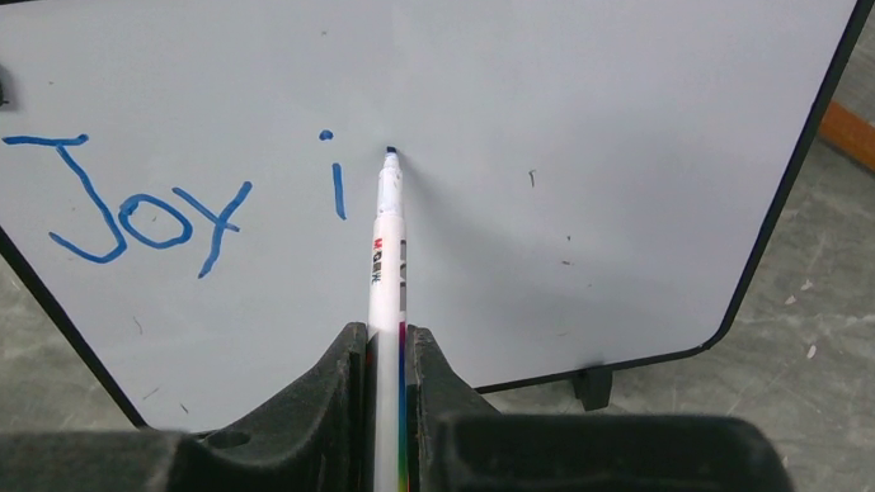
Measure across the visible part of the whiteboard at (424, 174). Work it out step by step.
Physical size ~ 28.5 cm
Edges: (3, 229), (802, 125)
Apparent size = sqrt((802 - 3)**2 + (229 - 125)**2) = 806 px
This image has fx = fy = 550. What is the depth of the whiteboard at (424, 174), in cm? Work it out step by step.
Depth = focal length * physical size / apparent size = 550 * 28.5 / 806 = 19.4 cm
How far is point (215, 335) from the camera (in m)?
0.230
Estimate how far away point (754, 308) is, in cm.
32.4
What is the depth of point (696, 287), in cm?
25.1
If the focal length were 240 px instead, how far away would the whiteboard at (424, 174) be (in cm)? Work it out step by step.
Depth = focal length * physical size / apparent size = 240 * 28.5 / 806 = 8.5 cm
